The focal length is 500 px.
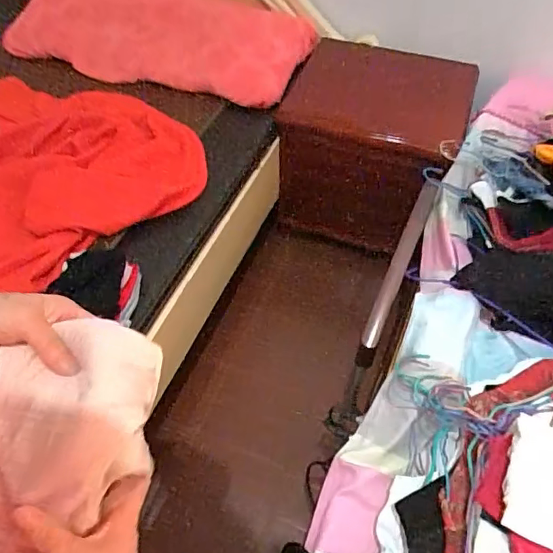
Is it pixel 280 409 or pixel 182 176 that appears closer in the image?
pixel 182 176

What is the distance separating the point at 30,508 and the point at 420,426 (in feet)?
1.95

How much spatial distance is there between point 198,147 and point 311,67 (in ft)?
1.30

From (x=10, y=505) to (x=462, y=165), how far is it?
1084 mm

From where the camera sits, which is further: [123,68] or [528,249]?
[123,68]

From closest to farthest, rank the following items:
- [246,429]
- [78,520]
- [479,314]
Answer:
[78,520] → [479,314] → [246,429]

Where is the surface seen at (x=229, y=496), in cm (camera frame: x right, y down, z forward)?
(-11.1, 52.4, 118.0)

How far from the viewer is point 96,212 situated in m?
1.17

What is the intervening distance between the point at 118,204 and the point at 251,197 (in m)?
0.47

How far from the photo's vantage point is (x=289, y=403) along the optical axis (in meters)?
1.28

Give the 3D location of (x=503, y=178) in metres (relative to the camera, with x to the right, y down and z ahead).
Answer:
(0.482, -0.208, 1.077)

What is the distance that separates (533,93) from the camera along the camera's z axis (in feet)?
4.23

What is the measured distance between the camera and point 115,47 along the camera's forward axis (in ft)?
4.98

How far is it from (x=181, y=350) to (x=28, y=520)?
132.4 centimetres

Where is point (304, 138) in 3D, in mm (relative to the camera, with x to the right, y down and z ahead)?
(76, -374, 1370)

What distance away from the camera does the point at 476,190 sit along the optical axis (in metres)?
1.10

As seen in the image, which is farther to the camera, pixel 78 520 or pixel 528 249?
pixel 528 249

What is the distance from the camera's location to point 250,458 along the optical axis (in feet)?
4.00

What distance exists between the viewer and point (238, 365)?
1.35m

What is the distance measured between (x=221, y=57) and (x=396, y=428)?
104.3 cm

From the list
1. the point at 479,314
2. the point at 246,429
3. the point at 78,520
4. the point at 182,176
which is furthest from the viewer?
the point at 246,429

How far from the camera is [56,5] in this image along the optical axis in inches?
62.04

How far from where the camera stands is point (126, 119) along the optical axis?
51.46 inches
